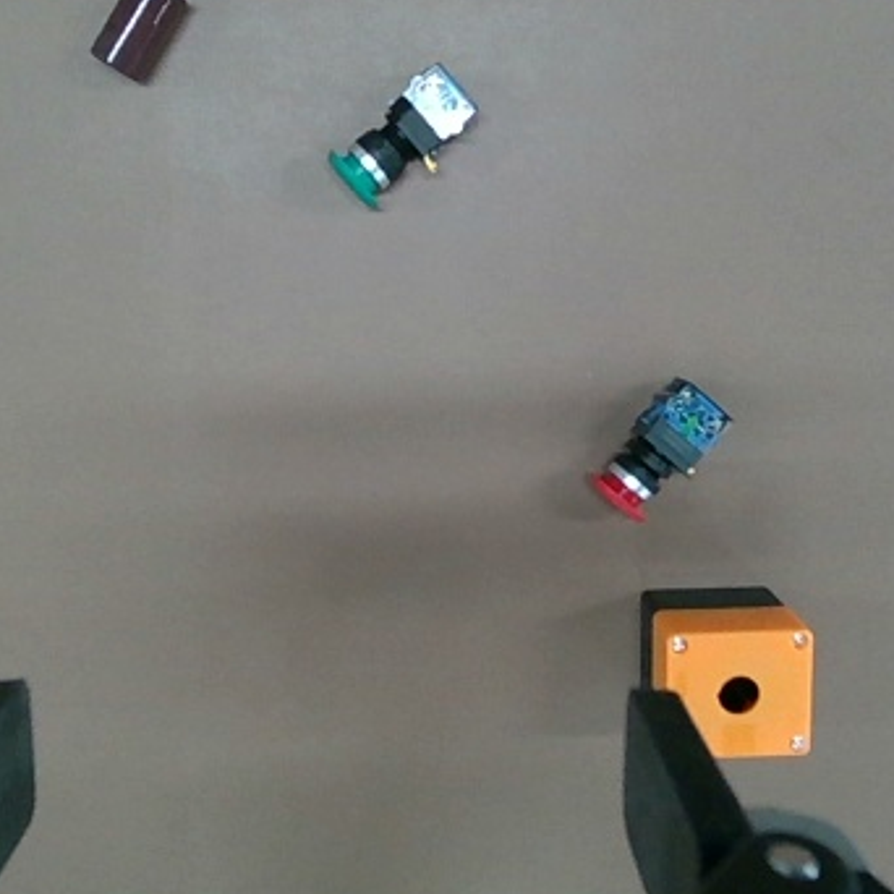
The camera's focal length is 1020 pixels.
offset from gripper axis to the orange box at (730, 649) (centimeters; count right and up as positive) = (+18.4, -14.2)
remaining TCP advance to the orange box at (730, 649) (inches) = 13.6
